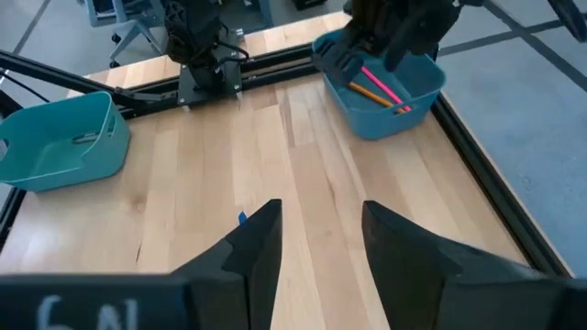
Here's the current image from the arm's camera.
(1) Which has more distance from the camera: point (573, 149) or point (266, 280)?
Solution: point (573, 149)
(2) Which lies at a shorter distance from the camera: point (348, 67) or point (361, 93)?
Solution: point (348, 67)
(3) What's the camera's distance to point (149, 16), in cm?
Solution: 231.4 cm
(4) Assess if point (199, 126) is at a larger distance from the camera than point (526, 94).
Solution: no
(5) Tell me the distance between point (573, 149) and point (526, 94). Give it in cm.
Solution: 36.9 cm
